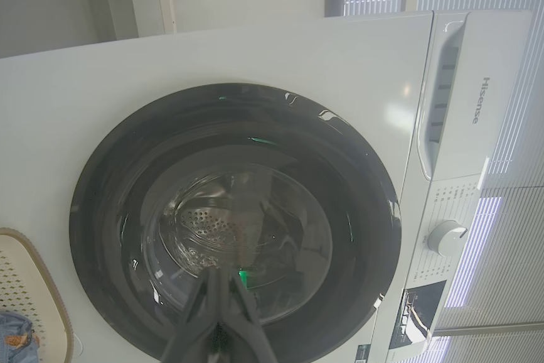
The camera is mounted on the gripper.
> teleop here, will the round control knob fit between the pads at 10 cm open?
yes
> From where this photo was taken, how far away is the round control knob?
I'd estimate 42.6 cm.
